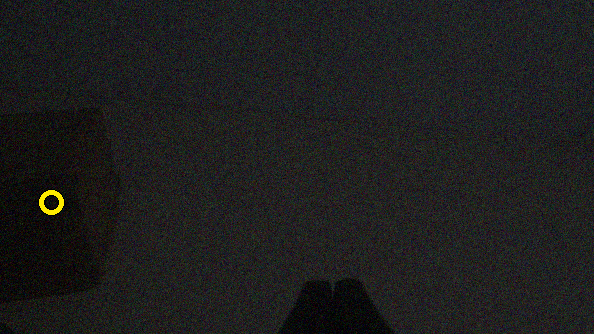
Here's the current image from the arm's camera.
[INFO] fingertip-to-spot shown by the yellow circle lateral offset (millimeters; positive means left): 193
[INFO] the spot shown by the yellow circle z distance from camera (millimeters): 360
